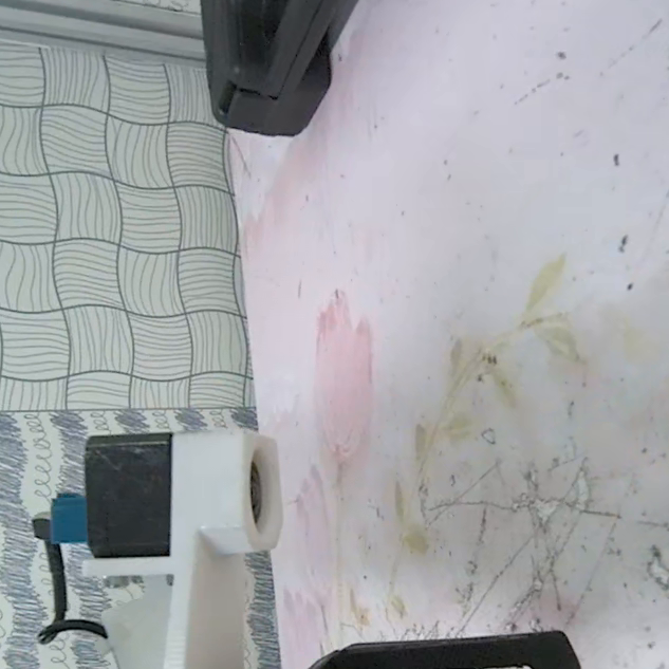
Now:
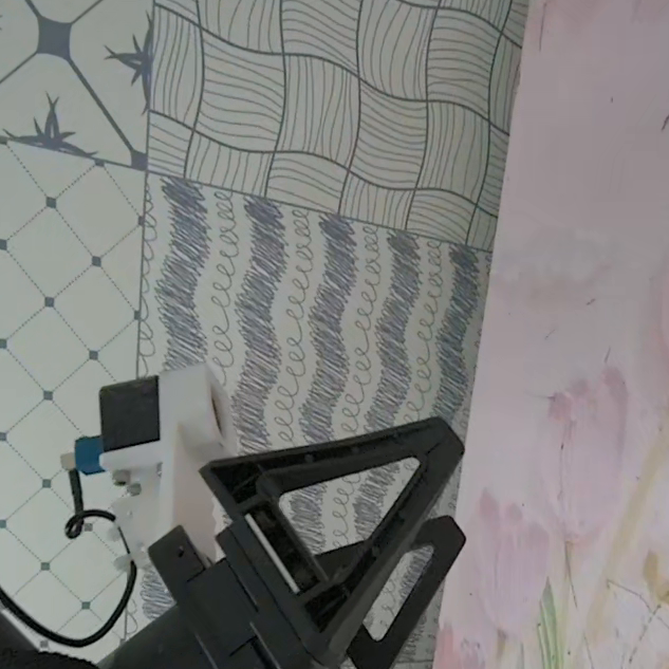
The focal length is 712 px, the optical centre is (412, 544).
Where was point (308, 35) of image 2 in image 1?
[79, 292]
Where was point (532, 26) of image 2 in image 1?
[242, 247]
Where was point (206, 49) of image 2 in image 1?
[1, 319]
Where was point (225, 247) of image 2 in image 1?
[40, 452]
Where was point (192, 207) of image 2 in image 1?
[8, 429]
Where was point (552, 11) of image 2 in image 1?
[247, 235]
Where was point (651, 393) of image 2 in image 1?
[330, 475]
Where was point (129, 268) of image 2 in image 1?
out of view
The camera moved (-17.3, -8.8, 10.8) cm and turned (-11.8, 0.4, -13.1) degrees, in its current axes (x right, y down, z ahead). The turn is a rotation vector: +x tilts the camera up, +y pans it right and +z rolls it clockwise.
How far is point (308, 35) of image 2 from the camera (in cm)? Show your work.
Same point in image 1: (79, 292)
Lens distortion: small, but non-square pixels can throw off triangulation
Depth by eye ~ 49.8 cm
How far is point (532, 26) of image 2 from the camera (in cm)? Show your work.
Same point in image 1: (242, 247)
Lens distortion: small, but non-square pixels can throw off triangulation
Depth by eye ~ 50.6 cm
